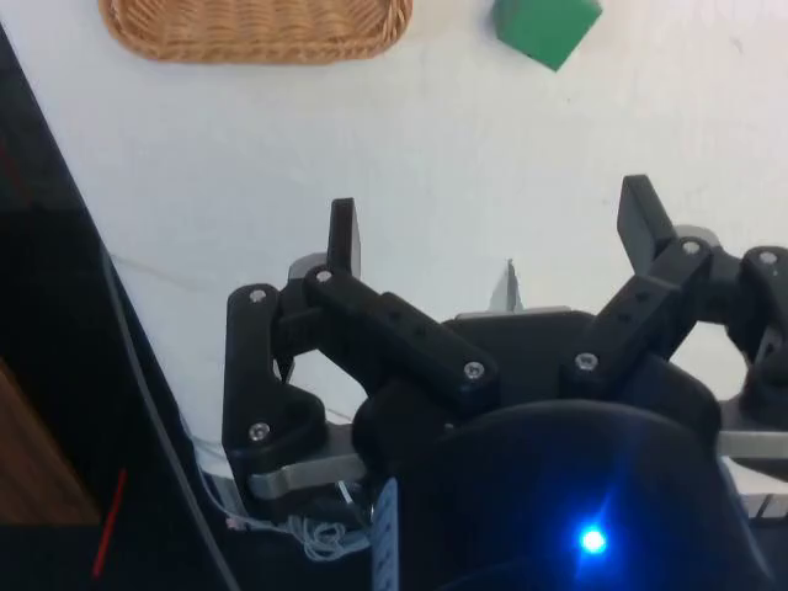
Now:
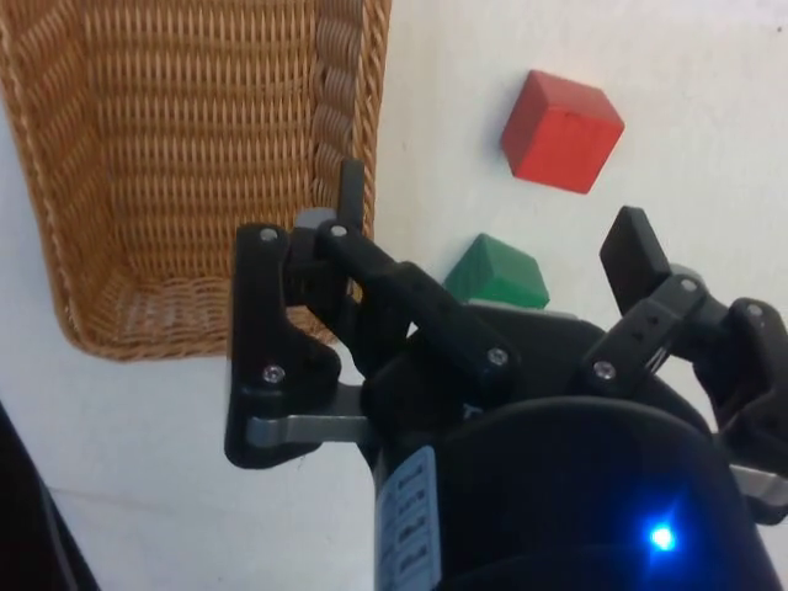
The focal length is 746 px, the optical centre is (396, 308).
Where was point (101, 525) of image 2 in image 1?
[158, 286]
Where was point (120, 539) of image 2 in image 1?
[176, 304]
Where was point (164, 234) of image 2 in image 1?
out of view
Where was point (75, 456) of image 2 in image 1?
[130, 205]
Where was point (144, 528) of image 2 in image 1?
[198, 293]
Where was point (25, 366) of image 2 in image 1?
[77, 95]
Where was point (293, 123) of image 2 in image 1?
out of view
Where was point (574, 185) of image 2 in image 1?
out of view
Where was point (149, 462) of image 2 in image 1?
[200, 216]
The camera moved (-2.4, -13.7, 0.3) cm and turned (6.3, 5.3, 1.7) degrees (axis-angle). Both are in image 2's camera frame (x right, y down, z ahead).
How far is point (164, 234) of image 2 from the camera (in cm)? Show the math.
In image 1: out of view, so can't triangulate
Depth by eye ≈ 49.5 cm
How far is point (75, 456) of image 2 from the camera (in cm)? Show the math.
In image 1: (130, 205)
Lens distortion: small
Corrected for the turn = (130, 205) rotated by (-6.3, -5.3, -1.7) degrees = (50, 295)
Parallax in y = 295 - 456 = -161 px
Pixels from centre = 295 - 308 = -13 px
Depth = (focal length × move down - pixels from centre × move ahead) / parallax = (746 × (-13.7) - (-13) × 0.3) / (-161) = (-10220.2 - (-3.9)) / (-161) = -10216.3 / (-161) = 63.5 cm
